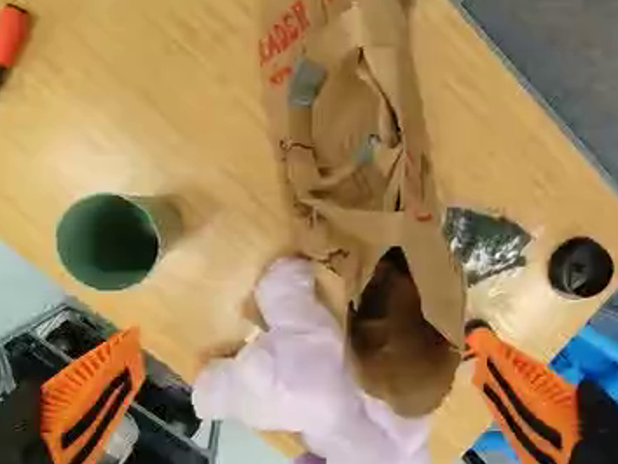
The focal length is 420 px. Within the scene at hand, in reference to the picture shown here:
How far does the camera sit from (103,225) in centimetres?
45.1

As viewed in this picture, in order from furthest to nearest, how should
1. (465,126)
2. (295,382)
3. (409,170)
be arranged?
(465,126) > (295,382) > (409,170)

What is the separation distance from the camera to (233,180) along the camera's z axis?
0.54m

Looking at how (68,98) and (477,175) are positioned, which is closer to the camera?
(68,98)

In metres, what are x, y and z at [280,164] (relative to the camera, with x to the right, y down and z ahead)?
(-0.037, -0.085, 0.539)

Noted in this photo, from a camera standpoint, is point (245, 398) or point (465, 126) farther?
point (465, 126)

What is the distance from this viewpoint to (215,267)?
0.55 metres

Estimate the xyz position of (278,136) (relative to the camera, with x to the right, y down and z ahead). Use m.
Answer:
(-0.037, -0.113, 0.504)

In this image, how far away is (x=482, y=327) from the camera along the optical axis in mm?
600

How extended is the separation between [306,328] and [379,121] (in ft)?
0.96

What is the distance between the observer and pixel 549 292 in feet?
2.00

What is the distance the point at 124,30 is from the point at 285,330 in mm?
404

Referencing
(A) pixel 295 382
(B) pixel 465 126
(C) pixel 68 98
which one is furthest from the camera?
(B) pixel 465 126

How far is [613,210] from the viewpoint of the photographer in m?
0.61

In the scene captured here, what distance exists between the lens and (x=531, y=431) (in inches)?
5.20

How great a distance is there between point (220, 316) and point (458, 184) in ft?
1.22

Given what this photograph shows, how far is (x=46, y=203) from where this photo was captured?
517 mm

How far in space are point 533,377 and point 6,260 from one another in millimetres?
1392

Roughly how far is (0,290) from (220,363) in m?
1.02

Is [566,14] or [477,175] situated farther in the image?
[477,175]

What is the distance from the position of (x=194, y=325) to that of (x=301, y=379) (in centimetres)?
18.4

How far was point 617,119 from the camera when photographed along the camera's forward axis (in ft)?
1.82

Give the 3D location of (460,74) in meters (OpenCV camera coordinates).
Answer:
(0.199, -0.208, 0.565)
